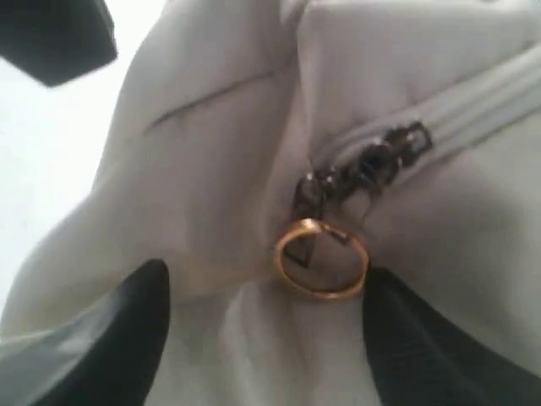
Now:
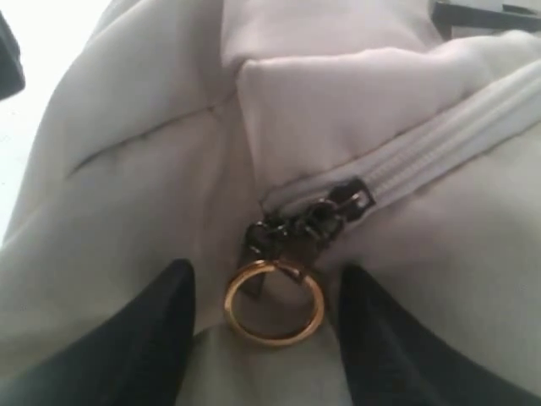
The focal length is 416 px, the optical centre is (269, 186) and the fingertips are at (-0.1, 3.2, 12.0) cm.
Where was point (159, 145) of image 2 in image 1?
[220, 111]
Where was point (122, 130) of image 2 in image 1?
[191, 93]
